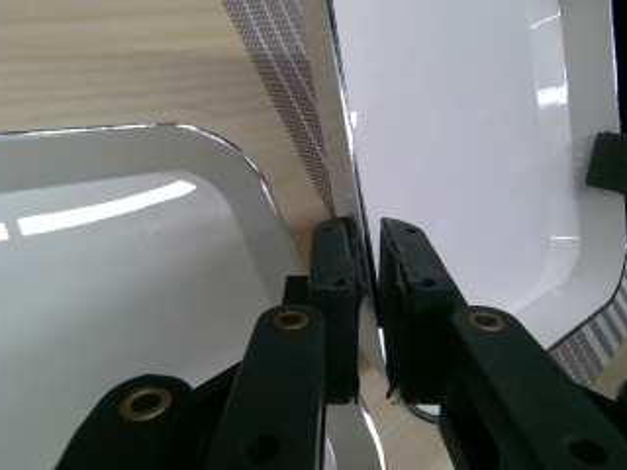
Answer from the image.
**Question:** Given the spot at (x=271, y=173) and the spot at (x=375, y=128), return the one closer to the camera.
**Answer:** The spot at (x=375, y=128)

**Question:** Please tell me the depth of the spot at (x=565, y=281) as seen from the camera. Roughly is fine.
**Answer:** Approx. 8 inches

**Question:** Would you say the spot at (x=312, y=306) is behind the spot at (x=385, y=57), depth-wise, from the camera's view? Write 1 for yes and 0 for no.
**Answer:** 0

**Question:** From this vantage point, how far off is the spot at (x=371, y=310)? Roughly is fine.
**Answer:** Approx. 4 inches

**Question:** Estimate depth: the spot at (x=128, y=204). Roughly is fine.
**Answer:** Approx. 6 inches

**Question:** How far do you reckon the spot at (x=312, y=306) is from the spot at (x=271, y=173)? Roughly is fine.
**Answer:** Approx. 5 inches

